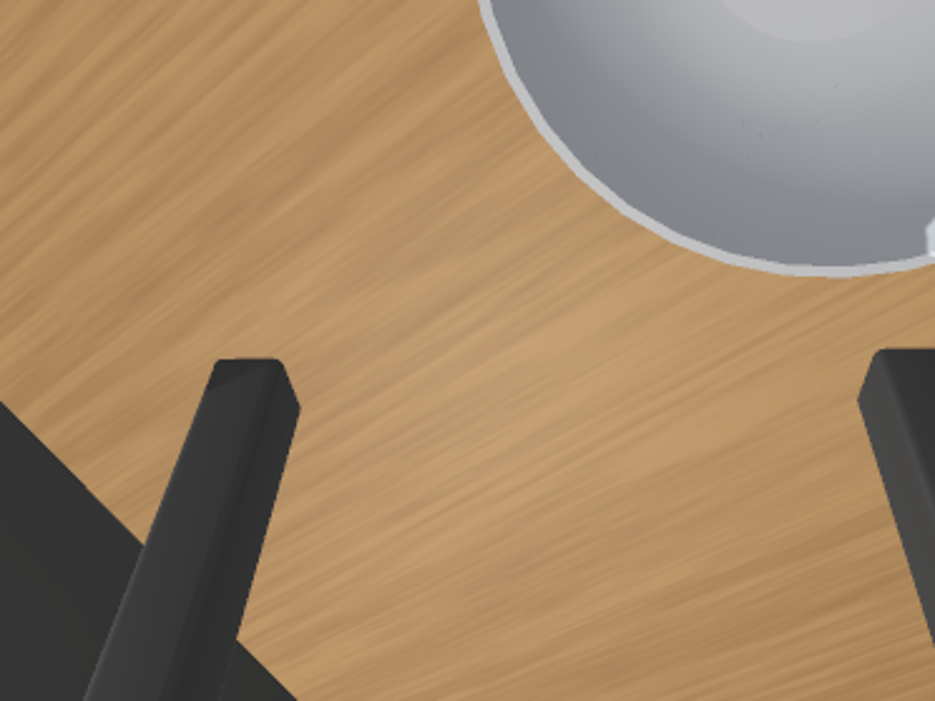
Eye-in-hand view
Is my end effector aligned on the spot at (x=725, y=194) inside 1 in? nope
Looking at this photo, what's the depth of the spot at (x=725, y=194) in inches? 9.2 in
